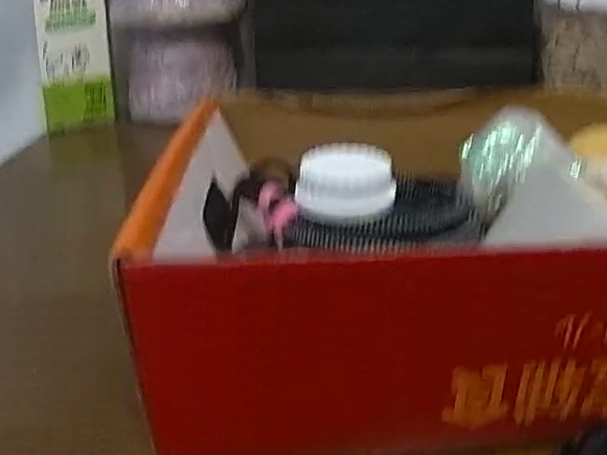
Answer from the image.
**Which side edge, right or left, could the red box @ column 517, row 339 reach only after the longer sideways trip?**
left

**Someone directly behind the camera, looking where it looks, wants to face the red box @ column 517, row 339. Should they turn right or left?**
right

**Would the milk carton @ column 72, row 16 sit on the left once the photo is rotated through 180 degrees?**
no

